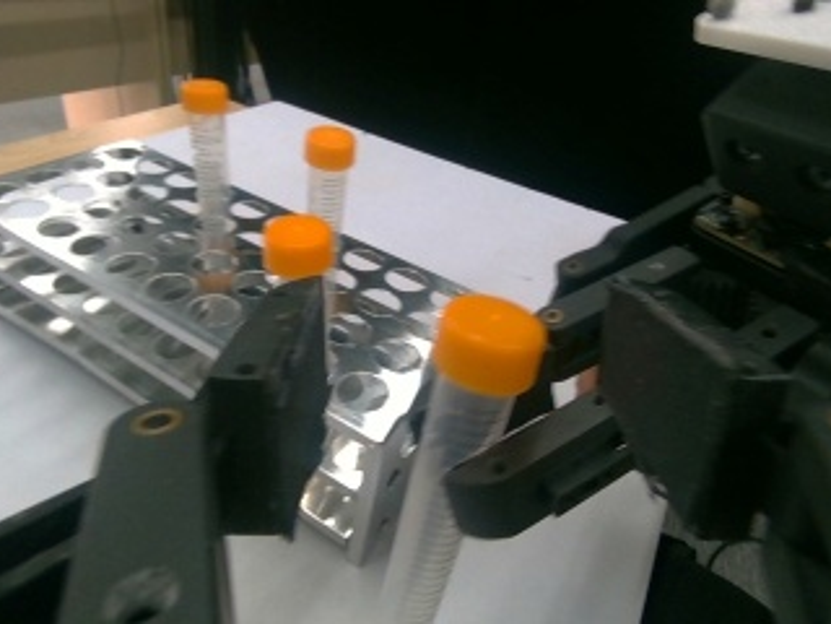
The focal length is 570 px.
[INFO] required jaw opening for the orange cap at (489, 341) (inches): 0.8
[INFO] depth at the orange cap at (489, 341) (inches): 4.0
